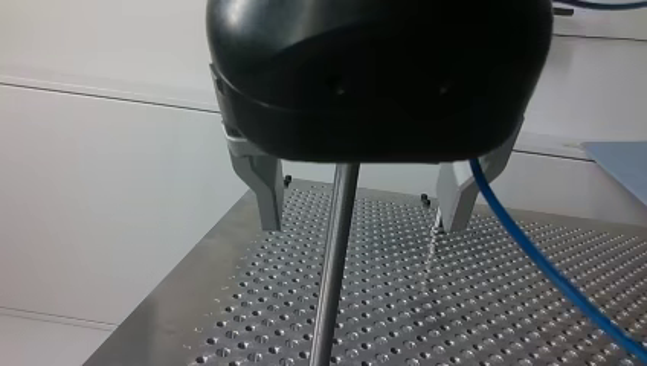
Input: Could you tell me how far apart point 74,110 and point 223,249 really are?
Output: Around 967 mm
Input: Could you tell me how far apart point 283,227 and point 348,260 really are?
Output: Around 94 mm
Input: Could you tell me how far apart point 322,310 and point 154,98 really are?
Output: Around 1063 mm
